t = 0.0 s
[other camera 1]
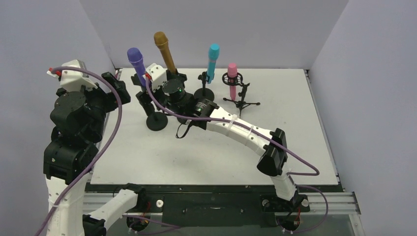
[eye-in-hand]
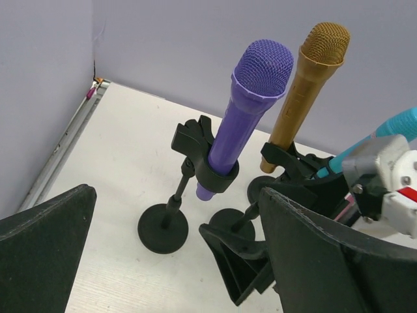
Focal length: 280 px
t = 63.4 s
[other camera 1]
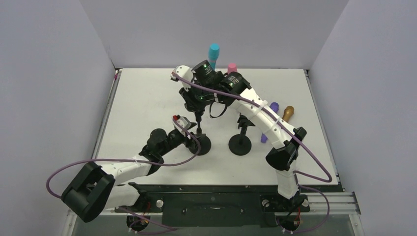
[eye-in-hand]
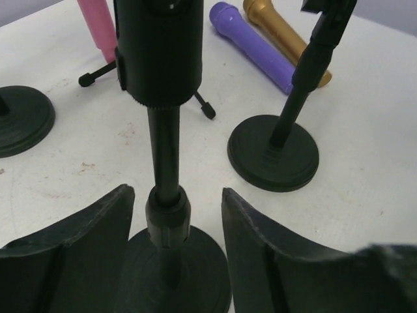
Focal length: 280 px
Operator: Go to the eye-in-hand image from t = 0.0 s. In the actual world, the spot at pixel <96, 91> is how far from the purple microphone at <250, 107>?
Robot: 26.3 inches
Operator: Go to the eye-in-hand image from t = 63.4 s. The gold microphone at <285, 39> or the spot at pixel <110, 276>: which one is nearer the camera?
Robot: The spot at pixel <110, 276>
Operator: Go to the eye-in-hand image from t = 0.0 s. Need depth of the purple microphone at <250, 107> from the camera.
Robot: 9.9 inches
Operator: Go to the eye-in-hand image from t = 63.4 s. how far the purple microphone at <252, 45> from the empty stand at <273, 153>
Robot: 8.0 inches
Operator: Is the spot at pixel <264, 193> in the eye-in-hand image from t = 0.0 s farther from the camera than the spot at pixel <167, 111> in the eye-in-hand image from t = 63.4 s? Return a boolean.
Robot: True
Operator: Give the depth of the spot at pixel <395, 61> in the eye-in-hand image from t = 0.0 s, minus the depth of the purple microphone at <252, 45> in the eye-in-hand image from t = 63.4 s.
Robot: 7.5 inches
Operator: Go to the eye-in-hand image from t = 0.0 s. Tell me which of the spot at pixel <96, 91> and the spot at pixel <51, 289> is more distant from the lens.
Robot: The spot at pixel <96, 91>
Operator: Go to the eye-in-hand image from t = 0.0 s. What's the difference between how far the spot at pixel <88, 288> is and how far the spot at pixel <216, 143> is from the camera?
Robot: 7.6 inches
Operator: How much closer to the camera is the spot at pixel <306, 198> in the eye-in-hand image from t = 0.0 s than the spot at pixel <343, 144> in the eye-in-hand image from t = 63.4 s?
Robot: 3.3 inches
